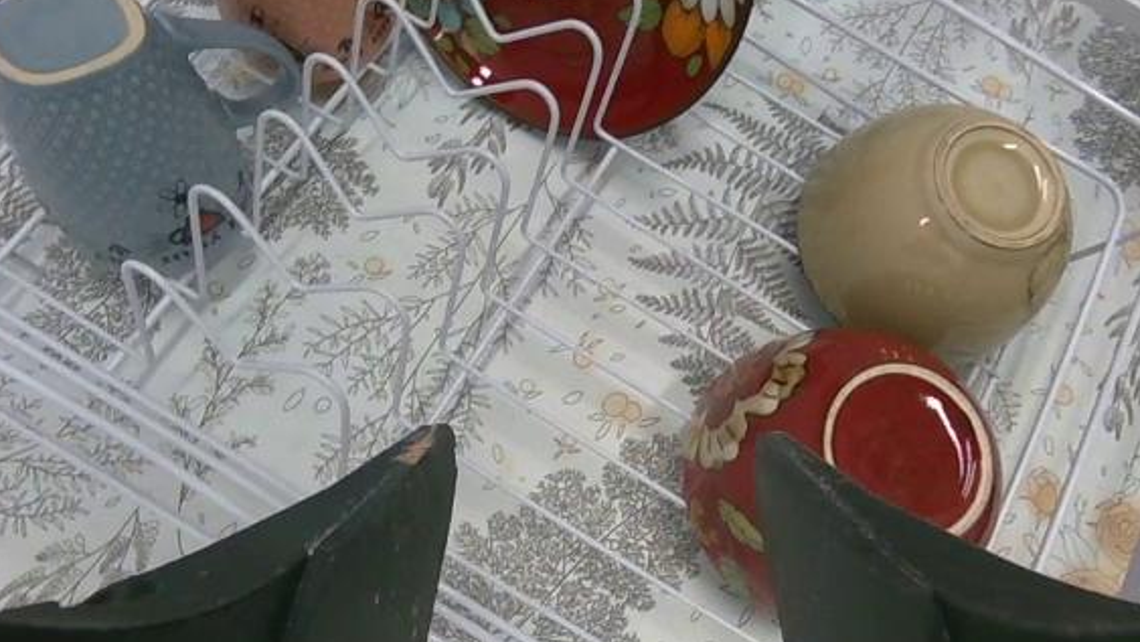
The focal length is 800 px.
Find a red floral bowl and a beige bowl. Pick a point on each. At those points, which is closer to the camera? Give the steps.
Red floral bowl: pixel (875, 404), depth ~ 25.5 cm
Beige bowl: pixel (934, 217), depth ~ 28.8 cm
Comparison: 25.5 < 28.8
Closer to the camera: red floral bowl
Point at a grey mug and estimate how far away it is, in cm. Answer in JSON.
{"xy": [110, 120], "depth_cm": 24.6}
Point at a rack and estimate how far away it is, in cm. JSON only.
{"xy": [371, 308], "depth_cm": 33.2}
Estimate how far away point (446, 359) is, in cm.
33.1
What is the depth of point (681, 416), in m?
0.336
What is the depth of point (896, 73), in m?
0.396
